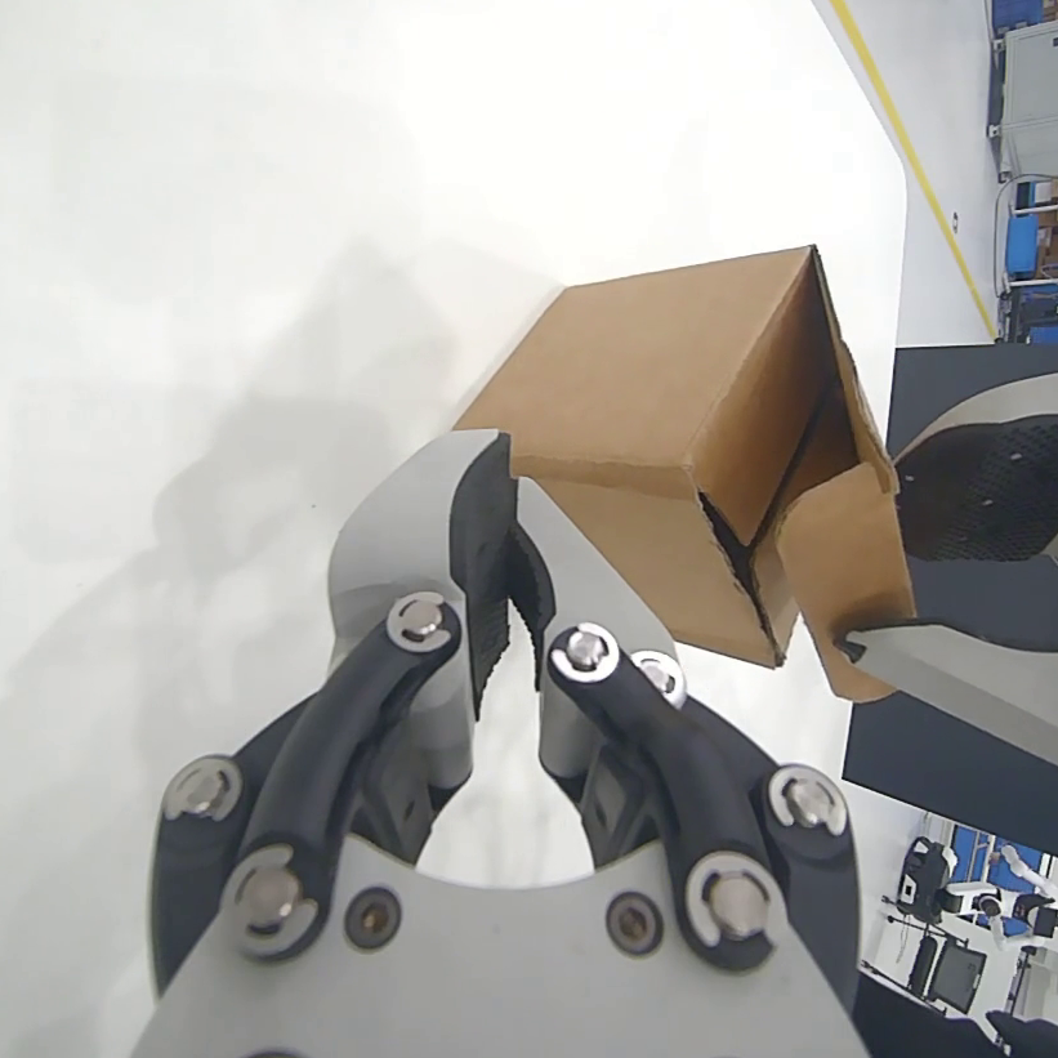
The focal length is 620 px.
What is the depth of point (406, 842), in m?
0.080
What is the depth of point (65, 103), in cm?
10.5
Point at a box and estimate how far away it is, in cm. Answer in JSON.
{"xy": [692, 413], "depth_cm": 13.2}
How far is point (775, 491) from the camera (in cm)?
15.0
